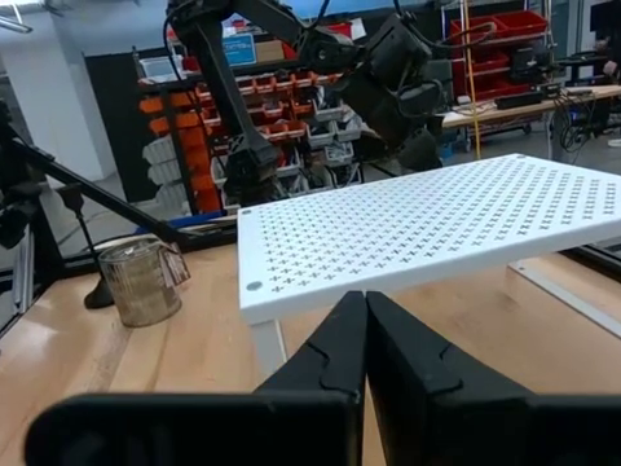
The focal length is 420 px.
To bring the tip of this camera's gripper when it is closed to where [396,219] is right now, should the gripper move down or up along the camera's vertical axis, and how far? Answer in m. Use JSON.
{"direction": "up", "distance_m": 0.030}

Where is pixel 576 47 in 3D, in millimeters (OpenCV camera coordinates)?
(3054, -2133, 4713)

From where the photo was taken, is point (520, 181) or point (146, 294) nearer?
point (520, 181)

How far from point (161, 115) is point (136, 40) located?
7.438 ft

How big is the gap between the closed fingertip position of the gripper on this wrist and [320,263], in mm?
166

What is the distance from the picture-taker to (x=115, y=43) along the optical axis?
4498 mm

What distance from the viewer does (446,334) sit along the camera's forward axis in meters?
0.408

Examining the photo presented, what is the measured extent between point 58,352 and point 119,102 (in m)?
4.018

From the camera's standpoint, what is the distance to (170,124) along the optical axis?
9.100 feet

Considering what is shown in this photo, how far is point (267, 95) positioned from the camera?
230.1 cm

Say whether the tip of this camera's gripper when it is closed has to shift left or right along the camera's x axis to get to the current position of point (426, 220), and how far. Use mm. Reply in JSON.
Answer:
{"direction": "right", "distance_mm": 76}

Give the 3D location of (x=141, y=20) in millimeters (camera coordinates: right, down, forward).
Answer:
(-1788, -2257, 4466)

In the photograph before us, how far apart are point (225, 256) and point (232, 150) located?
179 millimetres

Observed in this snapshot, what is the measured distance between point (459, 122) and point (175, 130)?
1.784 m

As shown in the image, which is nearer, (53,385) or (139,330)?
(53,385)

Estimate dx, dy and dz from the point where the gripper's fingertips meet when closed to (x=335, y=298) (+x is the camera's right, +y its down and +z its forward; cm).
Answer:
(0.2, 1.9, 13.6)

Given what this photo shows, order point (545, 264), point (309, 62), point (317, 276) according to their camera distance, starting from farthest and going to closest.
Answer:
point (309, 62)
point (545, 264)
point (317, 276)

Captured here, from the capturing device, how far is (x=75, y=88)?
4.579 metres

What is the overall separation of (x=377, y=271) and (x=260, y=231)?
14.1 cm

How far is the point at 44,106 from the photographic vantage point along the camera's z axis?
4.601 metres

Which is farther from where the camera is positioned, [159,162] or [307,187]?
[159,162]

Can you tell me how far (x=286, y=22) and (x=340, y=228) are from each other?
1.342 feet

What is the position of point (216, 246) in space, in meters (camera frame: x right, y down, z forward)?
(-0.168, 0.024, 0.759)

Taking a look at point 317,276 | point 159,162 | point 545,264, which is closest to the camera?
point 317,276

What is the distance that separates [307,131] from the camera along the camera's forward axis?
2352 millimetres

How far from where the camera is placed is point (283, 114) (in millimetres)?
2353

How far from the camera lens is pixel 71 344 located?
510mm
